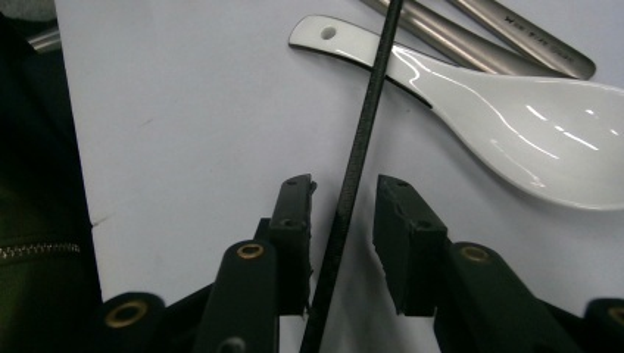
(1) Camera distance of the chopstick at [364, 133]?
Solution: The chopstick at [364, 133] sits about 10.6 cm away.
(2) Quick one: depth of the surface at [495, 203]?
Solution: About 10.9 cm from the camera.
(3) Can you tell how far the surface at [599, 222] is from the camera?
Solution: Estimated at 10.3 cm.
(4) In the actual world, the chopstick at [364, 133] is how far from the surface at [545, 225]?
Solution: My estimate is 6.7 cm.
